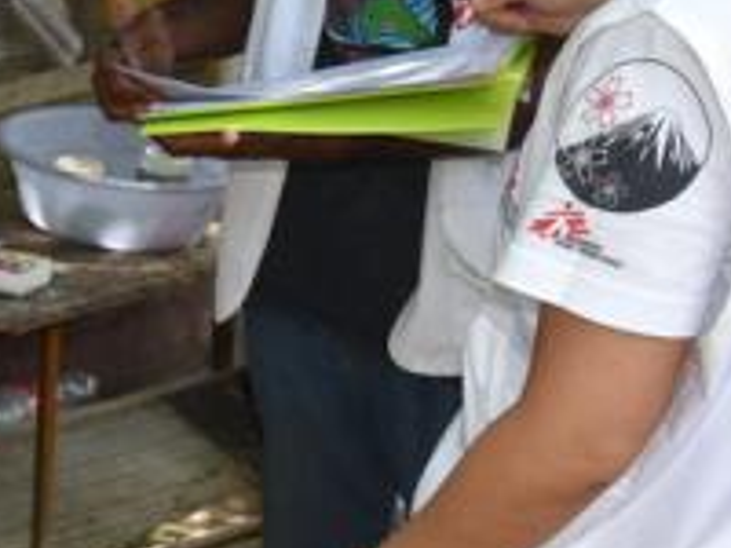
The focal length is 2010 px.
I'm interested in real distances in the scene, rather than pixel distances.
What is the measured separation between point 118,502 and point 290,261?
4.06 ft

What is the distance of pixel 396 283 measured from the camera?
273cm

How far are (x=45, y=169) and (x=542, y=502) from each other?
205 centimetres

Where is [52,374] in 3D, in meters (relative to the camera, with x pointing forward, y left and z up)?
(3.37, 0.52, -0.17)

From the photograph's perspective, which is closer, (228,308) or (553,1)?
(553,1)

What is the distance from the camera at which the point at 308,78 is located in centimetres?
234

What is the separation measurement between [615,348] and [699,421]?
0.45 ft

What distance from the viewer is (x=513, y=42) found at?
2114 millimetres

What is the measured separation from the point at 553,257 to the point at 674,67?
6.6 inches

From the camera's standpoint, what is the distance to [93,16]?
417 cm

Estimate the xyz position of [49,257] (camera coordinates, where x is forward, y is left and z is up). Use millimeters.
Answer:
(3472, 546, 26)

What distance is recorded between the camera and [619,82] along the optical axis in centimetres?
157

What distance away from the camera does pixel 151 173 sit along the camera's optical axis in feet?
11.8

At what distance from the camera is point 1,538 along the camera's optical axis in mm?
3678

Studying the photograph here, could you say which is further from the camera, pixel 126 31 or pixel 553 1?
pixel 126 31

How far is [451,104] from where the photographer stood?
6.84 feet

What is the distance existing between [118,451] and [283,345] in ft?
4.35

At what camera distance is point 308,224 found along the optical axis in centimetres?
277

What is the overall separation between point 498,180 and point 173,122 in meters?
0.45

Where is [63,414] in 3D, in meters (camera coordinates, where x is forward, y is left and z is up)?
(4.17, 0.62, -0.30)
